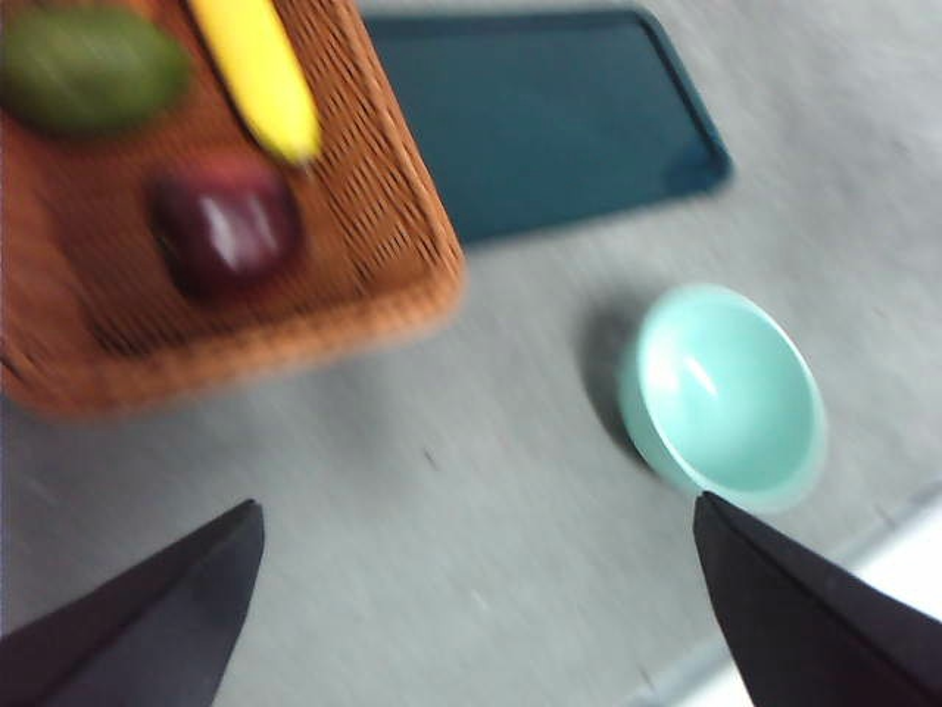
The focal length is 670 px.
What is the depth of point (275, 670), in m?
0.294
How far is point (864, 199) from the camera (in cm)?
56.5
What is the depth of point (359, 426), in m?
0.342
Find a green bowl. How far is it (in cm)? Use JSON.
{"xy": [717, 389], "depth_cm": 42.5}
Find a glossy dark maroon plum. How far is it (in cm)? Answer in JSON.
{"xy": [224, 209], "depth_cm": 28.5}
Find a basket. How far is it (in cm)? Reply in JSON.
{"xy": [103, 338], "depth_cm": 30.3}
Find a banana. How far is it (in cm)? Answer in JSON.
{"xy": [243, 30], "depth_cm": 33.1}
